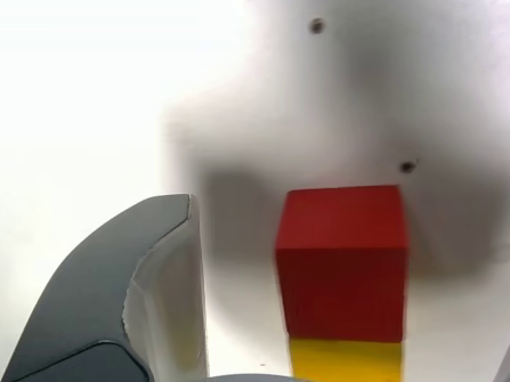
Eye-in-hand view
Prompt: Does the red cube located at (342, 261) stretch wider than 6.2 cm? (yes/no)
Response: No.

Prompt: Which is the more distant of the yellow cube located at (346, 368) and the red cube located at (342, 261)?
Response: The yellow cube.

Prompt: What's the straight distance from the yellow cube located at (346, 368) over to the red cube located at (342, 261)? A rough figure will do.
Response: 5 cm.

